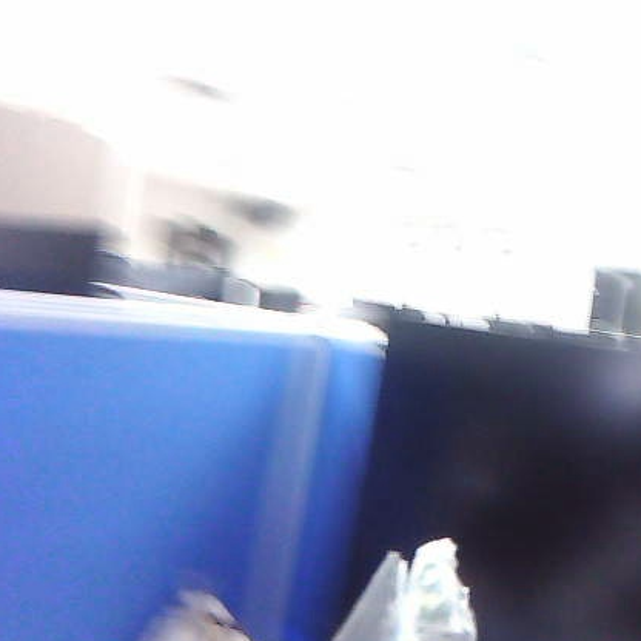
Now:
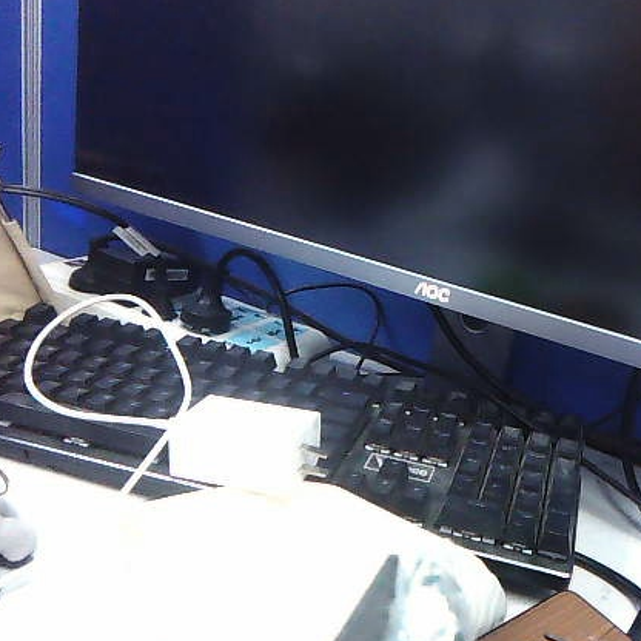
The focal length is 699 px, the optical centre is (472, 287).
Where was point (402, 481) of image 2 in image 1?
out of view
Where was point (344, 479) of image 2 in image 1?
out of view
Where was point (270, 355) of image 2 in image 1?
out of view
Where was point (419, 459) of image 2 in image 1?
out of view
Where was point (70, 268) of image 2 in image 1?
out of view
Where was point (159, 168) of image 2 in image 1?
out of view
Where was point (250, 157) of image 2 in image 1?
out of view
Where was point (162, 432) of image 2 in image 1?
out of view
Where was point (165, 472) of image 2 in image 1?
out of view
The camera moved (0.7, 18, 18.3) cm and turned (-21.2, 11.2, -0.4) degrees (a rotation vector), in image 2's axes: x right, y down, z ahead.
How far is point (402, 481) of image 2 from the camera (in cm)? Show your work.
In image 1: out of view, so can't triangulate
Estimated depth: about 41.7 cm
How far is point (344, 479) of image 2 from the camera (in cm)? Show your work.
In image 1: out of view, so can't triangulate
Estimated depth: about 41.1 cm
